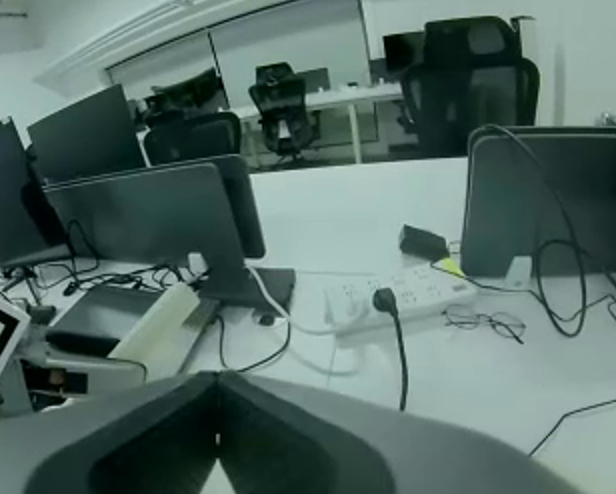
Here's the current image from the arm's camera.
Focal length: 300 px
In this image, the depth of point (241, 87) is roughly 3.521 m.
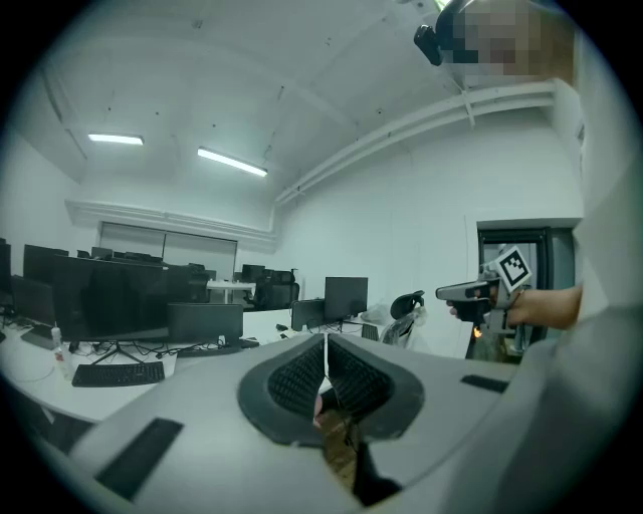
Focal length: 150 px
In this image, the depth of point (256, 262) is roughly 4.036 m.
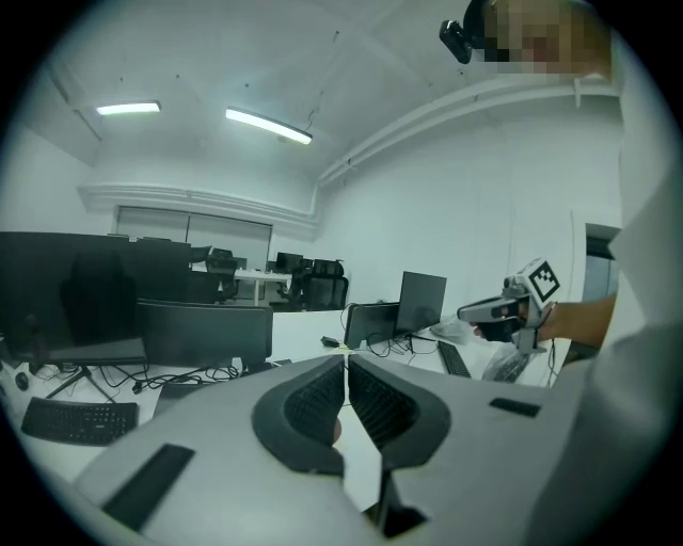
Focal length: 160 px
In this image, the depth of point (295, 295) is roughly 2.841 m.
